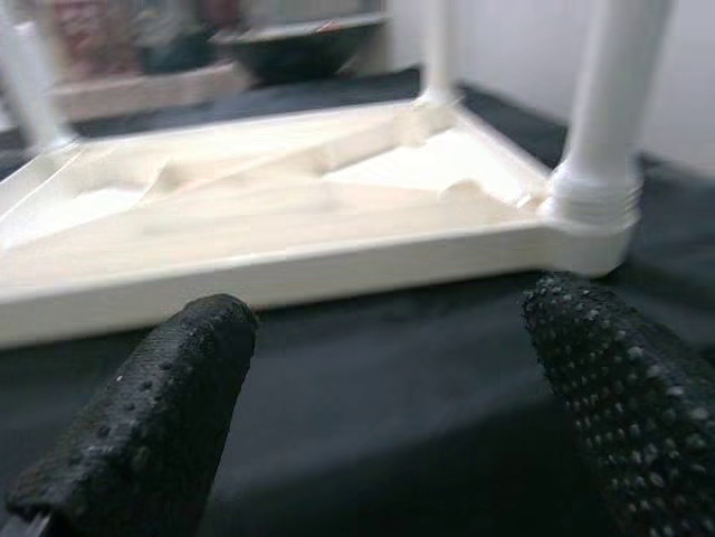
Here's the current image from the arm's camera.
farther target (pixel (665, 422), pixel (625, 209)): Pixel (625, 209)
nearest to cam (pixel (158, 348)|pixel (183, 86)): Pixel (158, 348)
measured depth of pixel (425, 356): 22.0 centimeters
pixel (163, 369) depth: 6.6 centimeters
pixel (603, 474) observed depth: 7.0 centimeters
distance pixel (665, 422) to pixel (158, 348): 7.4 centimeters
